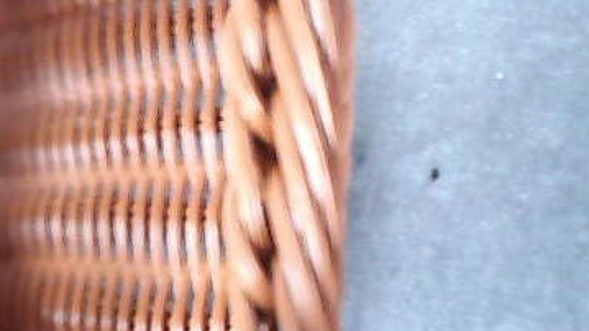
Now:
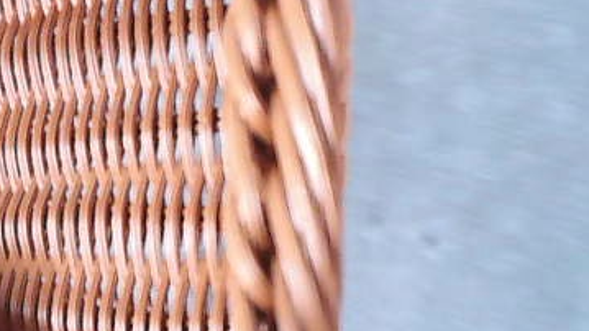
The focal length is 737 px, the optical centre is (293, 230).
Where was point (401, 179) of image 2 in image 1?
[379, 107]
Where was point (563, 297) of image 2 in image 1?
out of view
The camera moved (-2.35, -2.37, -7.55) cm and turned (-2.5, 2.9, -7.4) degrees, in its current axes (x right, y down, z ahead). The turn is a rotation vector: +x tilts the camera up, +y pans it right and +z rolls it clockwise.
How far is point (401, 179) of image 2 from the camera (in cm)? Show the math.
Match in image 1: (379, 107)
Lens distortion: small
Without the rotation = (379, 107) rotated by (2.5, -2.9, 7.4) degrees = (359, 84)
Parallax in y = 84 - 179 = -95 px
Pixels from centre = 84 - 230 = -146 px
Depth = (focal length * move down - pixels from centre * move ahead) / parallax = (737 * (-2.37) - (-146) * (-7.55)) / (-95) = (-1746.69 - 1102.3) / (-95) = -2848.99 / (-95) = 30.0 cm
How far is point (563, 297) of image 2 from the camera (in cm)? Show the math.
Match in image 1: out of view, so can't triangulate
Depth ~ 27.2 cm
